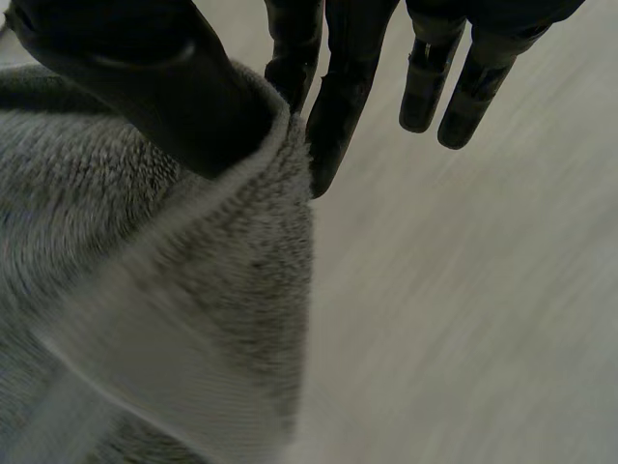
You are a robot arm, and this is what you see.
distance camera to the spot at (377, 292) = 539 millimeters
d(the spot at (380, 153), the spot at (562, 36)) = 306 millimeters
the spot at (426, 256) depth from viewpoint = 533 millimeters
distance the spot at (570, 126) to the spot at (321, 235) = 378 millimeters
d(the spot at (356, 260), the spot at (377, 292)) = 53 millimeters
depth to the spot at (321, 235) = 567 millimeters
camera-to-spot at (562, 36) distance = 541 millimeters
the spot at (356, 260) z-depth = 550 millimeters
